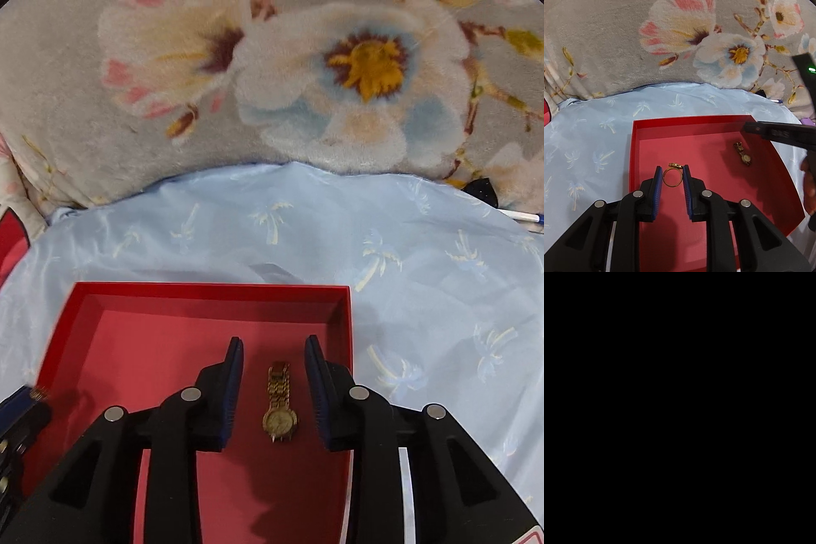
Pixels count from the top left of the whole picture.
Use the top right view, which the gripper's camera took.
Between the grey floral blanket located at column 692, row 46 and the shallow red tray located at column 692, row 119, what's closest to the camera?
shallow red tray
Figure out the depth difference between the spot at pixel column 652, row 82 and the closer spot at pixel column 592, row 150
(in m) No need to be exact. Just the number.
0.14
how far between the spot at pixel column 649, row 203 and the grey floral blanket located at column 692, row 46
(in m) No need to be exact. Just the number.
0.33
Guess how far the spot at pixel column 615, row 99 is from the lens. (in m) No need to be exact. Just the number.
0.31
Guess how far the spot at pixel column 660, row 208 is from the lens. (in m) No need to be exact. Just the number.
0.16
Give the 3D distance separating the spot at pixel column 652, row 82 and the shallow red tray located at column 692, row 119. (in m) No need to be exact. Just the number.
0.20
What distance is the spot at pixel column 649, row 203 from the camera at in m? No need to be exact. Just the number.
0.07
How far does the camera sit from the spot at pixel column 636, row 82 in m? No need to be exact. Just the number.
0.34
